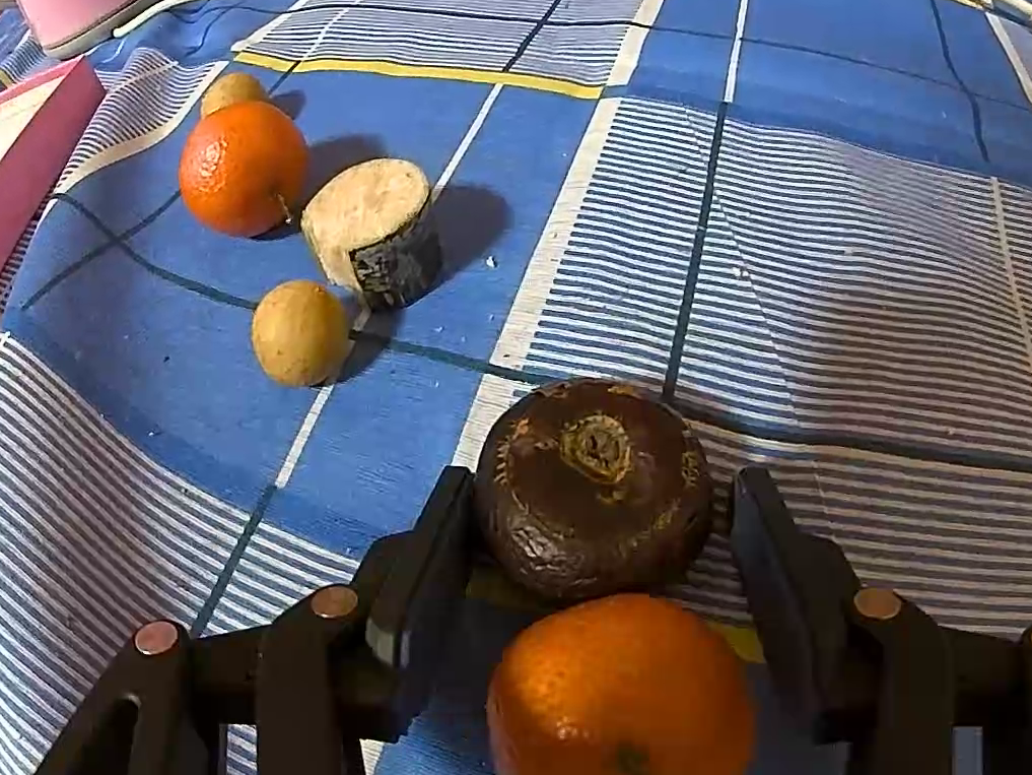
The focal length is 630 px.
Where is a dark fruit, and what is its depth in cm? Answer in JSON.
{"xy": [594, 487], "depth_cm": 10.1}
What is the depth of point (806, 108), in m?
0.195
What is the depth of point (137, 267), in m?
0.154
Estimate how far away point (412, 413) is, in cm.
13.2
